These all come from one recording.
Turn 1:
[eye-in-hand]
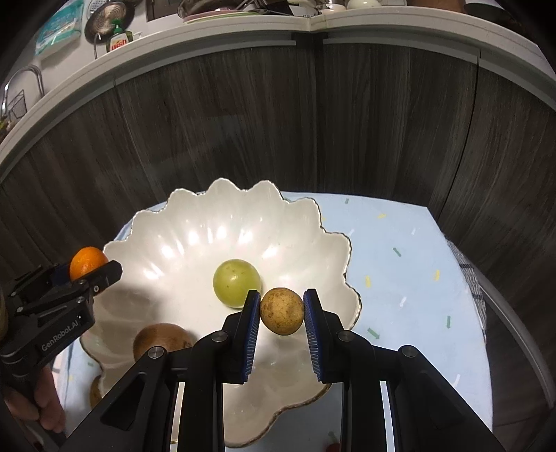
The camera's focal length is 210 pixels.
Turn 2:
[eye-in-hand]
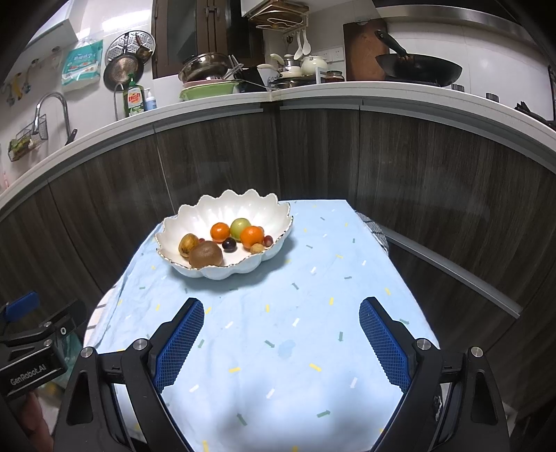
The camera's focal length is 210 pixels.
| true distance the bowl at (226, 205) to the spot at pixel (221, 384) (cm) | 40.9 |
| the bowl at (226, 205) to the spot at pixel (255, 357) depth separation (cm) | 27.9 |
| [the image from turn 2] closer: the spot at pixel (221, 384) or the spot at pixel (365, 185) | spot at pixel (221, 384) |
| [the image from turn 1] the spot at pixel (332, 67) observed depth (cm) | 35.2 |
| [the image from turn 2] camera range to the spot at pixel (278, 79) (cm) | 103.3 |
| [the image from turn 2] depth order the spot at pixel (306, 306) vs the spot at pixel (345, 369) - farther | spot at pixel (306, 306) |
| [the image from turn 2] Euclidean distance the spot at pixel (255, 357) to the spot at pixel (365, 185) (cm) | 50.1 |
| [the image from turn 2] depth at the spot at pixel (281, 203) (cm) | 46.3 |
